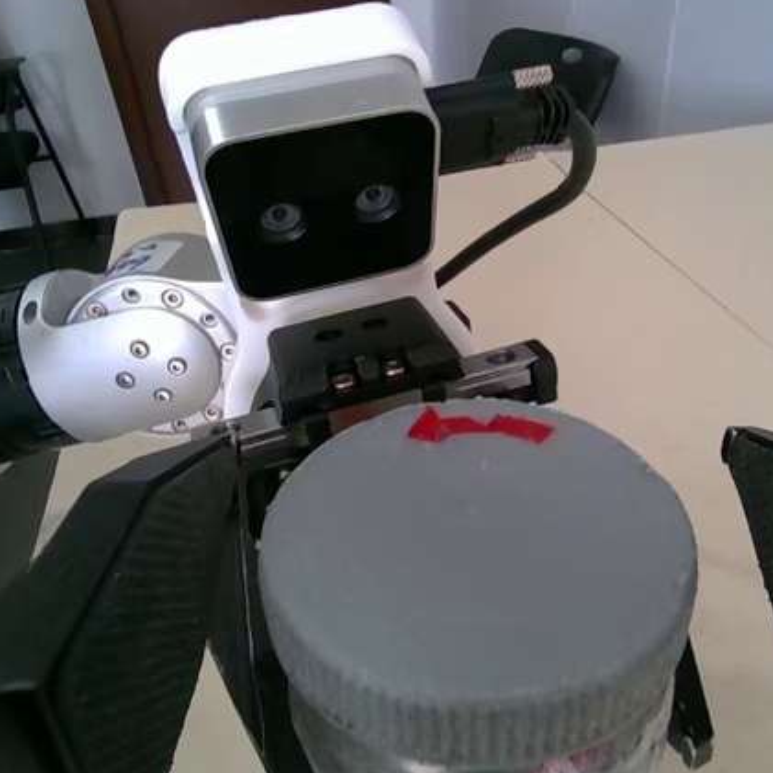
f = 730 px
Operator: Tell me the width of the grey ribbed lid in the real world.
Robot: 0.044 metres.
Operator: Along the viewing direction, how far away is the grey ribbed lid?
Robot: 0.073 metres.
